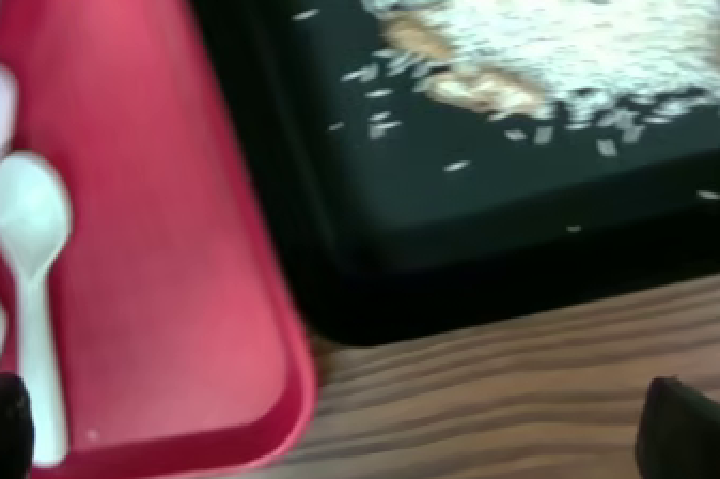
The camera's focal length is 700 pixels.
jaw tip to the white spoon at (33, 212) distance: 238 millimeters.
jaw tip to the black tray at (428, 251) distance: 188 millimeters.
